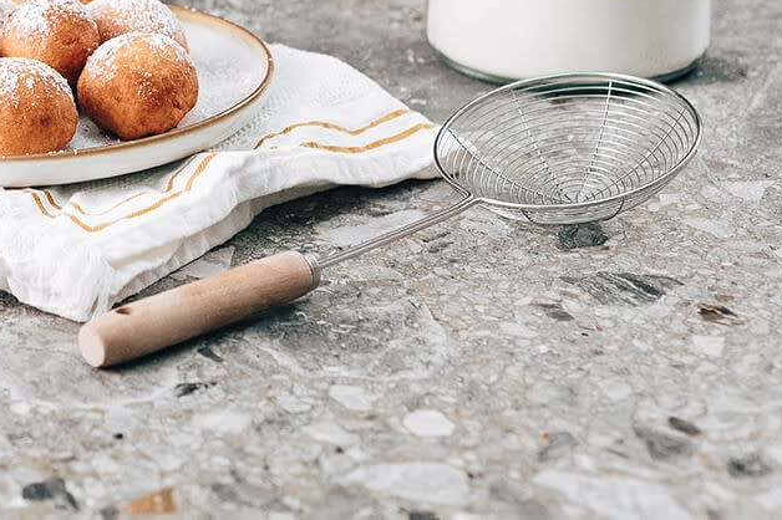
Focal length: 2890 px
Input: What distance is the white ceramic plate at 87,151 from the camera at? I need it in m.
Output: 1.460 m
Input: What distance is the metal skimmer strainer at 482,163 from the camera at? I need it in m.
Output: 1.491 m
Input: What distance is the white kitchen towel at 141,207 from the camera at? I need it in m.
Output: 1.429 m
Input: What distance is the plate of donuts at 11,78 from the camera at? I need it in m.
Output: 1.459 m
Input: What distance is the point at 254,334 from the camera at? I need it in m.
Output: 1.349 m
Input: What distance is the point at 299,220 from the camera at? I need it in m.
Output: 1.472 m
